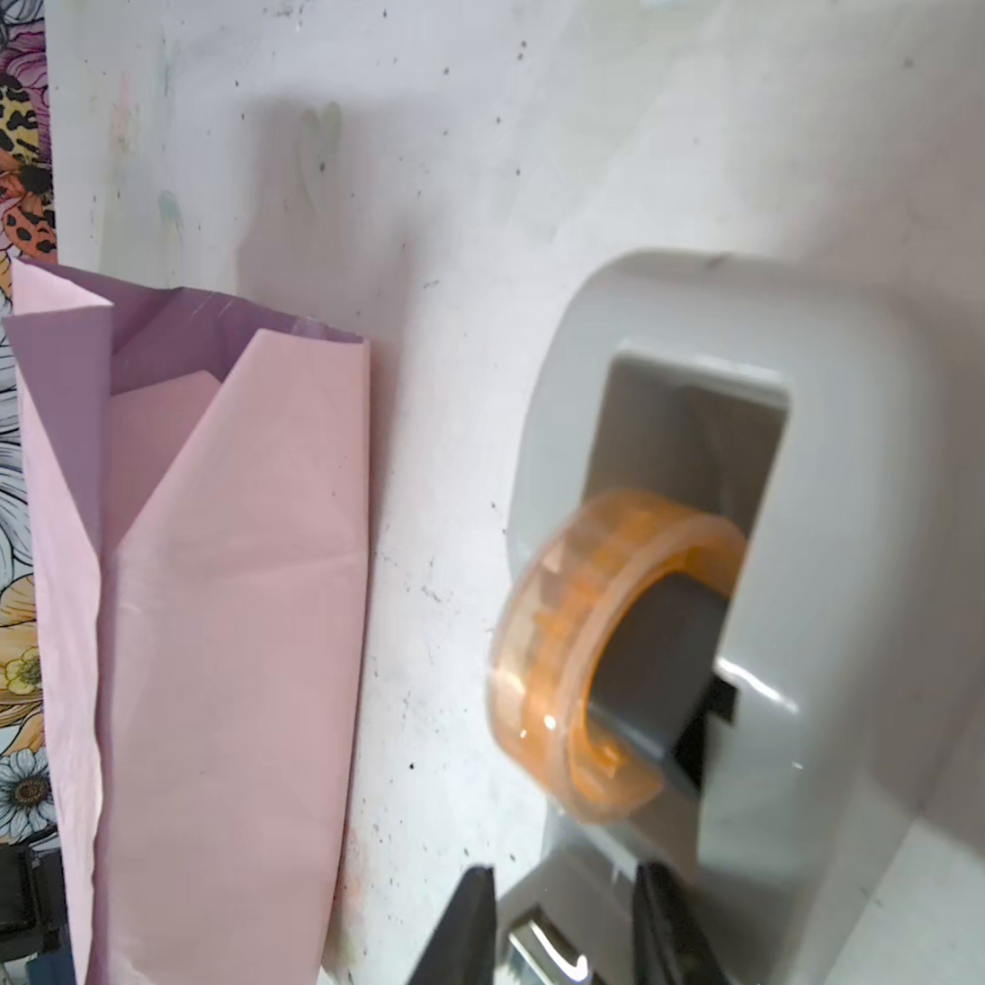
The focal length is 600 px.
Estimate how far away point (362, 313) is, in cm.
20.3
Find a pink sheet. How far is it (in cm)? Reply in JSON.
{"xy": [215, 925], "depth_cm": 21.5}
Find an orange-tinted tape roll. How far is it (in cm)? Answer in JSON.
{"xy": [629, 539], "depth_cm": 6.9}
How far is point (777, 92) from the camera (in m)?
0.10
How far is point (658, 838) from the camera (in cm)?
9.0
